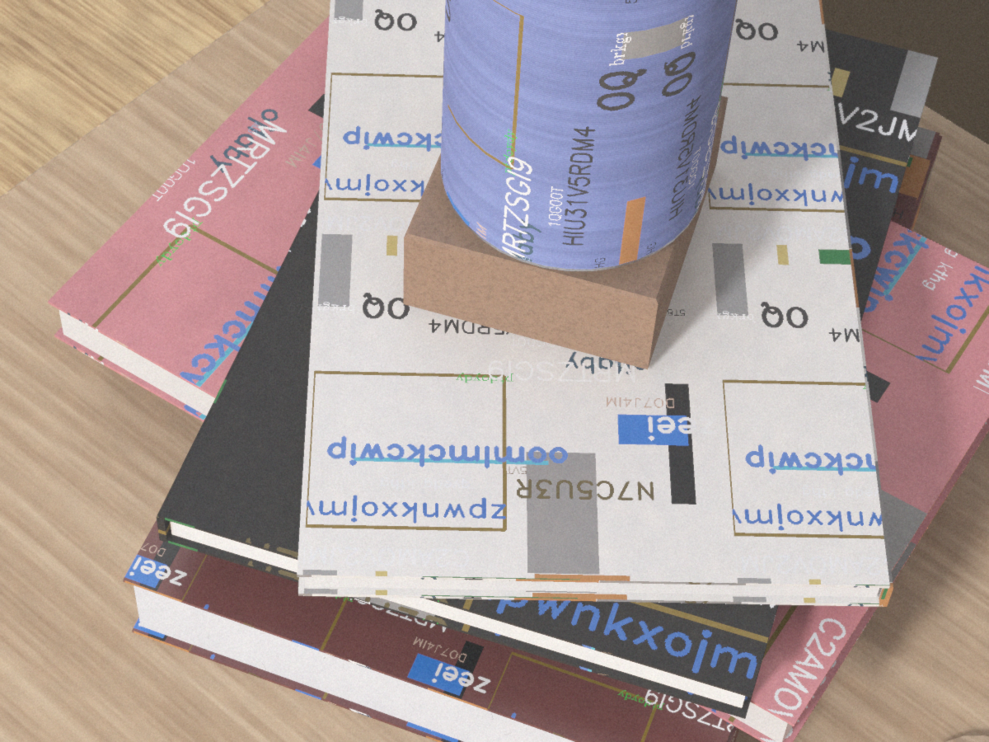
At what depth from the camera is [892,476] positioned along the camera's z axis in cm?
58.0

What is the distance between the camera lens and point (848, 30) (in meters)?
0.953

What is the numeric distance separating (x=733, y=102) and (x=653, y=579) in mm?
156

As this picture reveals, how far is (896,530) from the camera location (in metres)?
0.570

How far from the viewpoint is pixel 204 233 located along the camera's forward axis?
2.028ft

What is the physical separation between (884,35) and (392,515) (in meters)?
0.472

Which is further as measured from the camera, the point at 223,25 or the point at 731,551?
the point at 223,25

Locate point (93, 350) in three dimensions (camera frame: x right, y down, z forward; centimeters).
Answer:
(-10.8, -0.5, 61.1)

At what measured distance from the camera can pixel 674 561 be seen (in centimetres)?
53.7

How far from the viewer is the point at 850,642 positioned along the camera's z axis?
56.7cm

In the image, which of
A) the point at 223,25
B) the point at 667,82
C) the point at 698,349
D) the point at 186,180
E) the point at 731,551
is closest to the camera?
the point at 667,82

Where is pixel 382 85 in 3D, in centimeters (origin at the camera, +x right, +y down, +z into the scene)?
(-3.1, -7.8, 62.4)

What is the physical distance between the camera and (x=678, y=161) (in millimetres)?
527

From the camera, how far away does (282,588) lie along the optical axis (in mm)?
571

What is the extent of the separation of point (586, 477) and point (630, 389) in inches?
1.14

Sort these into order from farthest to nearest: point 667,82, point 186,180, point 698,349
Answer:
point 186,180, point 698,349, point 667,82

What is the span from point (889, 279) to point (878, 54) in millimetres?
74

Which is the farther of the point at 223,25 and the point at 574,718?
the point at 223,25

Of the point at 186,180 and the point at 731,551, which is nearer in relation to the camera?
the point at 731,551

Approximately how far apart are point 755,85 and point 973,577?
0.482 feet

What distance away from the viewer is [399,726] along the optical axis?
578mm

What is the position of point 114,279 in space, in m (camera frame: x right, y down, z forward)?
(-0.101, -0.024, 0.607)

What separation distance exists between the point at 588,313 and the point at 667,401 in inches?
1.18
